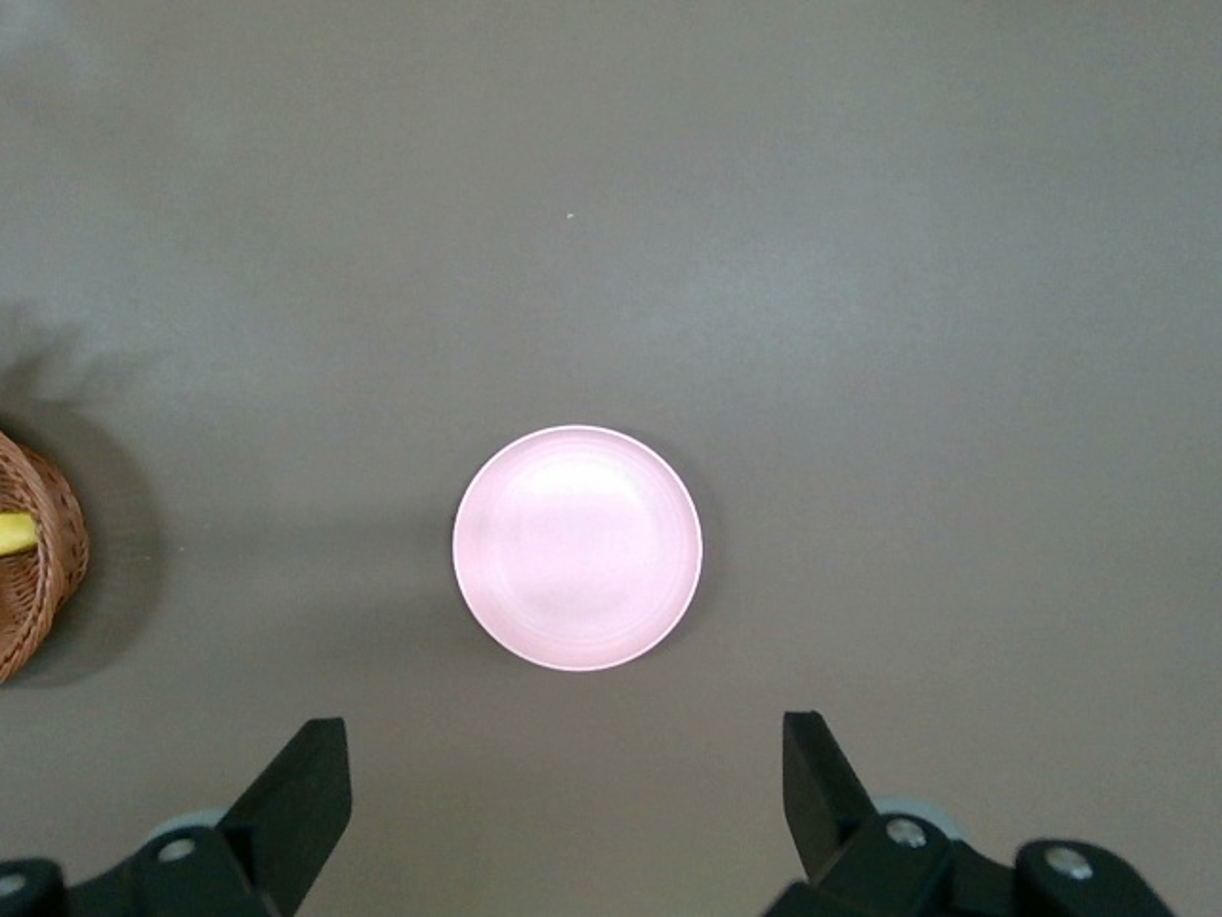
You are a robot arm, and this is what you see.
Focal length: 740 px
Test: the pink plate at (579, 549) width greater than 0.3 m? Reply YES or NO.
NO
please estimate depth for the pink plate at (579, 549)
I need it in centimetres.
The pink plate at (579, 549) is at a depth of 59.8 cm.
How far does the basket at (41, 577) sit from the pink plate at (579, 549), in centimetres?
The real-world distance between the pink plate at (579, 549) and the basket at (41, 577) is approximately 40.3 cm.
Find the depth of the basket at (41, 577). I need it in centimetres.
In this image, the depth of the basket at (41, 577) is roughly 54.6 cm.
